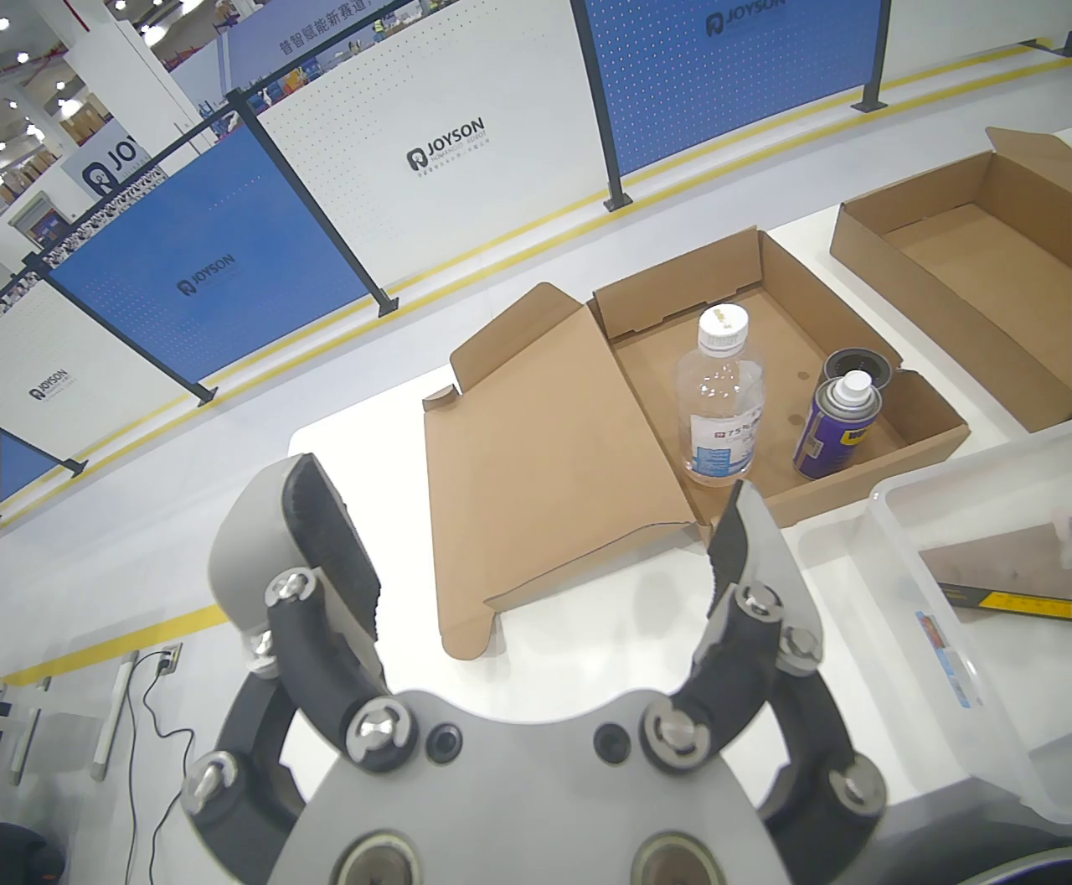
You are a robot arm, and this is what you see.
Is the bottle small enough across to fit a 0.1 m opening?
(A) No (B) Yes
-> (B)
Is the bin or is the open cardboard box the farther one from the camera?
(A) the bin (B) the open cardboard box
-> (B)
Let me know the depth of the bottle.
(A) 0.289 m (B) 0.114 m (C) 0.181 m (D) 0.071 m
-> (A)
